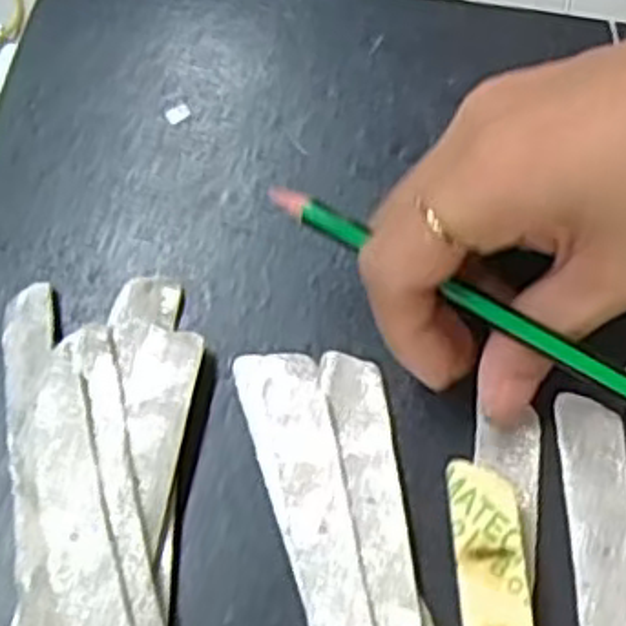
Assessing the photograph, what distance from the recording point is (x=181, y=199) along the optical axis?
0.33 meters

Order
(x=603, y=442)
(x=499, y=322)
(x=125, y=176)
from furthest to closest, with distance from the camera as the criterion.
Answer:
(x=125, y=176)
(x=603, y=442)
(x=499, y=322)

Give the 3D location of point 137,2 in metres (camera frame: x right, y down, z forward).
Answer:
(-0.061, -0.109, 0.354)

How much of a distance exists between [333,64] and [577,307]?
129mm

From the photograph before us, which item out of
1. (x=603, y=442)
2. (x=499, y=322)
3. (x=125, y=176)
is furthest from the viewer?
(x=125, y=176)

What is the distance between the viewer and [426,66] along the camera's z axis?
0.34 meters

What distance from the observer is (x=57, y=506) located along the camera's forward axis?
28.2 centimetres

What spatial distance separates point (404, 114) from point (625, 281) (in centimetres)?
11.1

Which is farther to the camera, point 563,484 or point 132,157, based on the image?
point 132,157

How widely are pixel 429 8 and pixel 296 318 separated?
0.392ft

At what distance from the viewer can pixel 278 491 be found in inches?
11.69

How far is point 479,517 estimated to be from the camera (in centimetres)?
27.7

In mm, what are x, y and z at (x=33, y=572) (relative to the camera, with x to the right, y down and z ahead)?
(-78, 72, 286)

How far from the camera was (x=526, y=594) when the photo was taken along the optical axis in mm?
269

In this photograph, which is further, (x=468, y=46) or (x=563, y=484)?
(x=468, y=46)

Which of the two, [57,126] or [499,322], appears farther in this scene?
[57,126]

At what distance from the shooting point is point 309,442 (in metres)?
0.30

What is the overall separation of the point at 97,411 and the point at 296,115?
118 mm

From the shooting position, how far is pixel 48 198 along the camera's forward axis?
13.06 inches

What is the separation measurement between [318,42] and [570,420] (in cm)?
15.2

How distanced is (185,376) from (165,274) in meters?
0.04

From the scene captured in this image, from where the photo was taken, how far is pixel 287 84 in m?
0.34

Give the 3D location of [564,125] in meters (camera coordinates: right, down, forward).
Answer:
(0.060, -0.045, 0.241)
